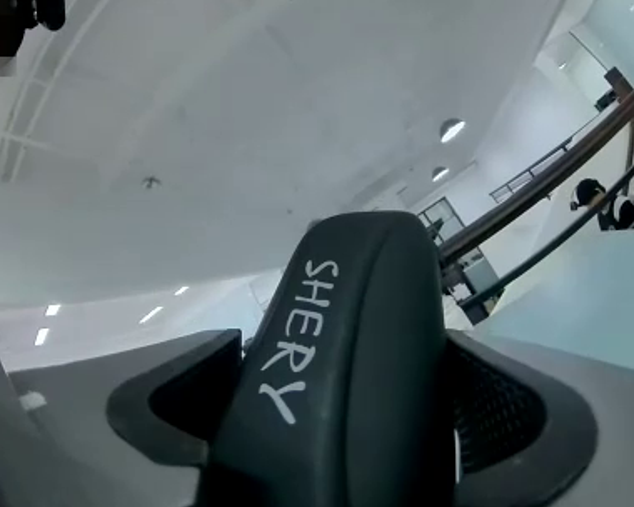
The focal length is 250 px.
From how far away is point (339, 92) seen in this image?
130.61 inches

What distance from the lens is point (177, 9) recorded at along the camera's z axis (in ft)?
4.675

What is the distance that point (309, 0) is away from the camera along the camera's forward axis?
5.985 ft

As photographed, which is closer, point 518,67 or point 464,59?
point 518,67

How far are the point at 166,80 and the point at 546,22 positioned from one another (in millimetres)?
4360

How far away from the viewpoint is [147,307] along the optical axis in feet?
20.398

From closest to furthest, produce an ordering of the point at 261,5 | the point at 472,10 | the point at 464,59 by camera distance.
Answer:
the point at 261,5
the point at 472,10
the point at 464,59

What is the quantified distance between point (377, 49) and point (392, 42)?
0.878 ft

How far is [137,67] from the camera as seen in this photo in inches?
68.22

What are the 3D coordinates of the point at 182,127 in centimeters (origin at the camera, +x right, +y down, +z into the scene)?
(-165.7, -144.7, 263.4)

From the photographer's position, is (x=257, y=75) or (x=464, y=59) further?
(x=464, y=59)

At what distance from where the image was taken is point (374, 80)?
3.373m

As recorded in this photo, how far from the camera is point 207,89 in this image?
2.358 meters

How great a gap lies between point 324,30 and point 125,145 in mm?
2694

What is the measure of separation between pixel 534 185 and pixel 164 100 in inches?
125.78

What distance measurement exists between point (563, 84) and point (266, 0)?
420.1cm

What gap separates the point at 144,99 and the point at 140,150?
699 millimetres

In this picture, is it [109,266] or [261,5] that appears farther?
[109,266]

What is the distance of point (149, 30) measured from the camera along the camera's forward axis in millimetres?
1477

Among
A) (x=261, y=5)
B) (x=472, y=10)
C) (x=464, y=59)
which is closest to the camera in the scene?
(x=261, y=5)

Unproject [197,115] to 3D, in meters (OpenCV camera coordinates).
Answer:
(-1.470, -1.583, 2.610)

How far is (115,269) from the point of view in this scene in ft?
9.874

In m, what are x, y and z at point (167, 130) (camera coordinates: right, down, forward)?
(-1.808, -1.373, 2.560)
